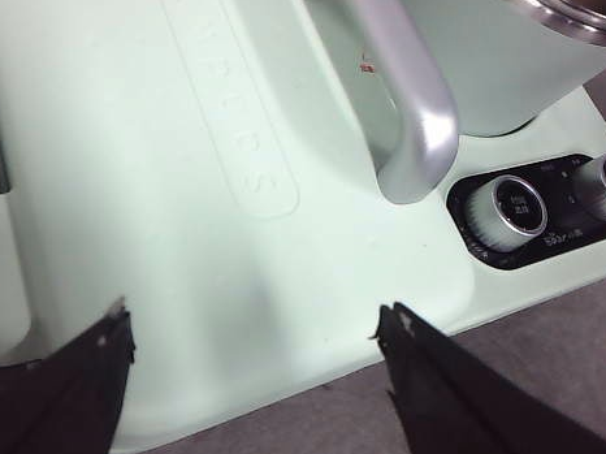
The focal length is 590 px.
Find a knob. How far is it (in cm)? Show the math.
Position in the image: (505, 211)
Edge pixels: (475, 234), (537, 193)
Span in pixels = √((537 - 475)² + (234 - 193)²) = 74 px
Actual span ≈ 3.7 cm
Distance = focal length · actual span / span in pixels = 590 · 3.7 / 74 = 29.5 cm
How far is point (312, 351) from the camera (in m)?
0.200
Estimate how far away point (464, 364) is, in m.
0.092
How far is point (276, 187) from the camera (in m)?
0.223
